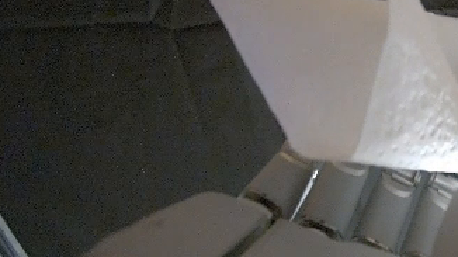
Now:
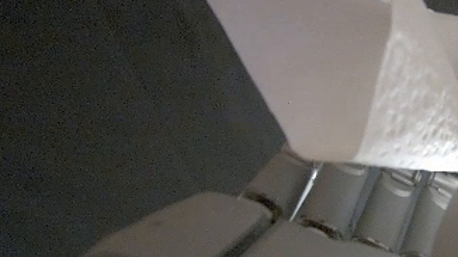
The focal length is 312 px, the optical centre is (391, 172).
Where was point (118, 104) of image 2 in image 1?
[191, 161]
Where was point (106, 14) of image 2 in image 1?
[195, 98]
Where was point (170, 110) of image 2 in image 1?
[228, 166]
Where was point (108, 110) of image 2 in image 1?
[183, 165]
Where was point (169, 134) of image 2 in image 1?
[223, 184]
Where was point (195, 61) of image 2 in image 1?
[252, 129]
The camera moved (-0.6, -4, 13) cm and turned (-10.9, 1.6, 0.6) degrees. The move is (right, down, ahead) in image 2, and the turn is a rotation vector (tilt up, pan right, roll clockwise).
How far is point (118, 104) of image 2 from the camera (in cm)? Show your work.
In image 1: (191, 161)
Lens distortion: small, but non-square pixels can throw off triangulation
Depth ≈ 48.9 cm
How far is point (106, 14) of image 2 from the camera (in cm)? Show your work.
In image 1: (195, 98)
Lens distortion: small, but non-square pixels can throw off triangulation
Depth ≈ 43.1 cm
